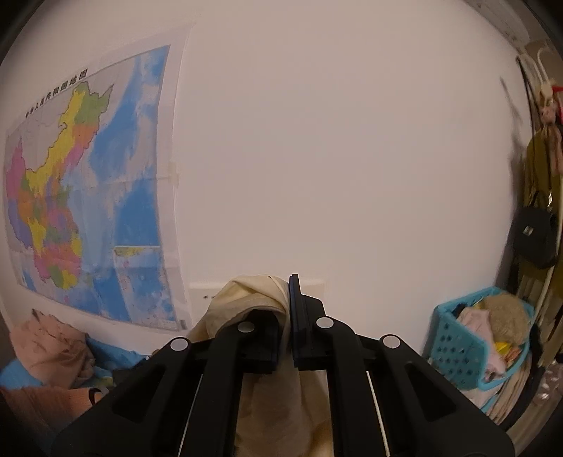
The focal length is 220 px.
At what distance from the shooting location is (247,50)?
0.901ft

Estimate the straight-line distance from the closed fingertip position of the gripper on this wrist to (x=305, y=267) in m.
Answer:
0.26

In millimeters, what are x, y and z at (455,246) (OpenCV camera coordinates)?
(431, 45, 402)

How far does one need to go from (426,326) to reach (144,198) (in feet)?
2.43

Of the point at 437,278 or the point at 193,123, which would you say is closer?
the point at 193,123

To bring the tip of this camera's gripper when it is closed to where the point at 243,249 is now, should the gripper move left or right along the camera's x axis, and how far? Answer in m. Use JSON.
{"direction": "left", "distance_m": 0.064}

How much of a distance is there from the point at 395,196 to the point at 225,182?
0.30 m

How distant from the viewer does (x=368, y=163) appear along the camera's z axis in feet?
1.09

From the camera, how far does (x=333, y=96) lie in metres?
0.30

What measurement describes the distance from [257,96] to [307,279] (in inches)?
12.90

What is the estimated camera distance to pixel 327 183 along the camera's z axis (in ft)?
1.11

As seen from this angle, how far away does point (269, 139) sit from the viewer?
1.035 ft

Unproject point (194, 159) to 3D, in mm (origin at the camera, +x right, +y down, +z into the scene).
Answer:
(-138, -110, 316)

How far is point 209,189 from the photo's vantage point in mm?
329

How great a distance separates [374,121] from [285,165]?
0.588 ft

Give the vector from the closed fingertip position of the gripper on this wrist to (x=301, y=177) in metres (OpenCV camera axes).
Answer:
(0.031, -0.117, 0.205)

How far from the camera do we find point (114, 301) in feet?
1.20

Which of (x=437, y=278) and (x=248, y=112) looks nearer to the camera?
(x=248, y=112)

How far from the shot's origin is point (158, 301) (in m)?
0.37

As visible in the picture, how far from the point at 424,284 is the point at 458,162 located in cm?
30.1

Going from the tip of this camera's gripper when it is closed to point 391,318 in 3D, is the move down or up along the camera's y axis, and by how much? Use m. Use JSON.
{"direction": "down", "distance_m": 0.184}

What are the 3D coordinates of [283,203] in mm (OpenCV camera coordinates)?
(4, -39, 343)

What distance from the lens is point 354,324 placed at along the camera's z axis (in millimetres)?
434

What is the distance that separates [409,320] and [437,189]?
333mm
